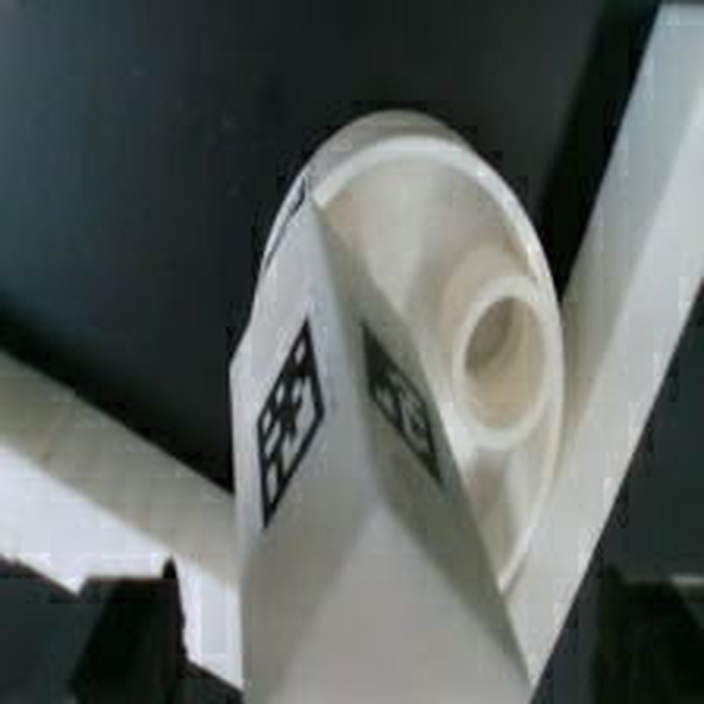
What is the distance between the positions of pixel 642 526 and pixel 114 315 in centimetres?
21.0

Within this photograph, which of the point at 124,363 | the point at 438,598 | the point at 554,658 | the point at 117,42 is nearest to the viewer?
the point at 438,598

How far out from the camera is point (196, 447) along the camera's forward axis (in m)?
0.185

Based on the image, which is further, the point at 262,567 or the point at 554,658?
the point at 554,658

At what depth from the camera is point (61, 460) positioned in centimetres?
15.8

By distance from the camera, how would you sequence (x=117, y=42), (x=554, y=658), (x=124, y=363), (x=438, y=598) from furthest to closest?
(x=554, y=658)
(x=124, y=363)
(x=117, y=42)
(x=438, y=598)

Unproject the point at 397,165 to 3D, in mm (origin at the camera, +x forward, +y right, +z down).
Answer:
(160, 13, -33)

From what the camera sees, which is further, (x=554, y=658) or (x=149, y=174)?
(x=554, y=658)

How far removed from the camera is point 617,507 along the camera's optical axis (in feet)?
0.665

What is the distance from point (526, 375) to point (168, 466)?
0.128 metres

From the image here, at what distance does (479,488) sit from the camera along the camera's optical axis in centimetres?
19.1

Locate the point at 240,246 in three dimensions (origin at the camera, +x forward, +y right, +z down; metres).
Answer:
(0.172, -0.040, -0.019)

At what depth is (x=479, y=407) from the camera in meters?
0.168

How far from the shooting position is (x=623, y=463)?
0.164 m

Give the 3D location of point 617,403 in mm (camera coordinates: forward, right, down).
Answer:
(160, 83, 10)

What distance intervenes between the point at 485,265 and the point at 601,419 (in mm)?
47

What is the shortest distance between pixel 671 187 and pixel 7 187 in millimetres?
207

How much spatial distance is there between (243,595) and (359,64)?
0.344ft

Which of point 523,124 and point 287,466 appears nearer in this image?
point 287,466

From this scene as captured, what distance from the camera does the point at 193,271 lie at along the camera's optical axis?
0.172 metres

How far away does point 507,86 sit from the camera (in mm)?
167

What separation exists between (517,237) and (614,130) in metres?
0.052

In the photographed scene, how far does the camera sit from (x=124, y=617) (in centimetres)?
7.3
